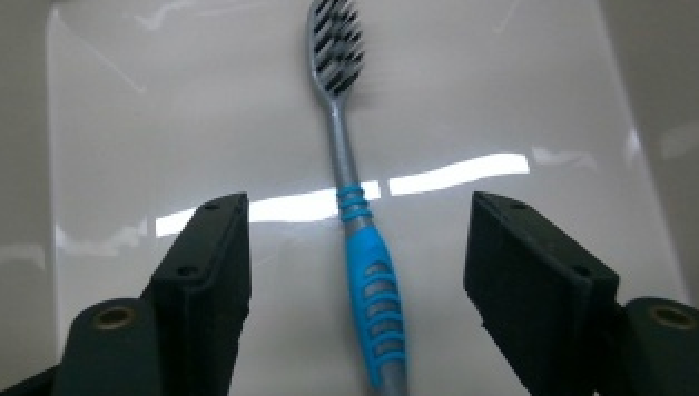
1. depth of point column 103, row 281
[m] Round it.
0.14 metres
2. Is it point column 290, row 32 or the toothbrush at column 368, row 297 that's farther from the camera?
Point column 290, row 32
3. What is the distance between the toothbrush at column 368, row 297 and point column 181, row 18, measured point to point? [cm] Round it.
10 centimetres
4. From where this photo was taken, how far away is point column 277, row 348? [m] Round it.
0.13 metres
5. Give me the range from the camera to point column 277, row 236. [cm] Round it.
14 centimetres
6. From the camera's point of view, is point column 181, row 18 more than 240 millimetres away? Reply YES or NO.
NO
